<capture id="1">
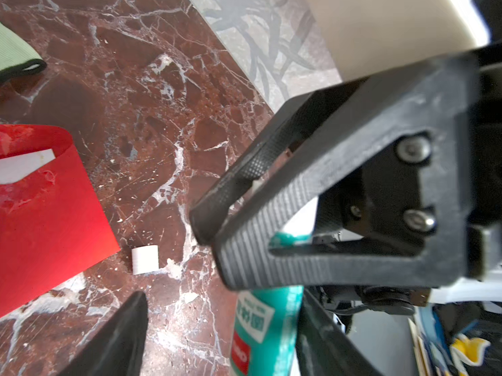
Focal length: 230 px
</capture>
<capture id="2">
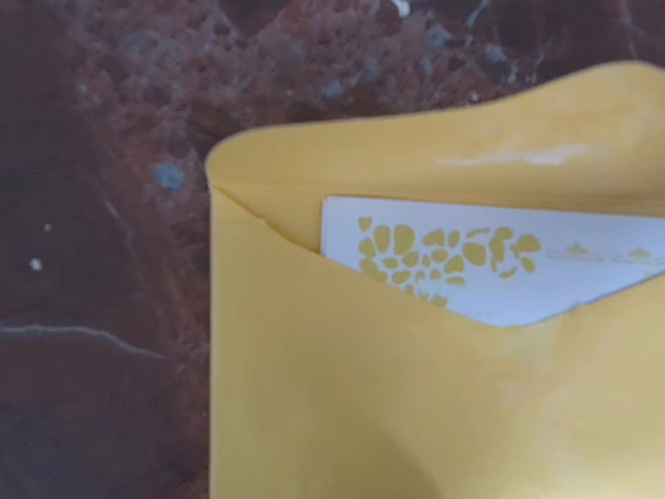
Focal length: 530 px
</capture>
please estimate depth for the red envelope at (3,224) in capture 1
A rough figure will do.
17 centimeters
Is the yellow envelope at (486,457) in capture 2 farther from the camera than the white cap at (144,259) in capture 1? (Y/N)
N
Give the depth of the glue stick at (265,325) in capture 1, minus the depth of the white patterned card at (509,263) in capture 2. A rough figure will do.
-2 centimeters
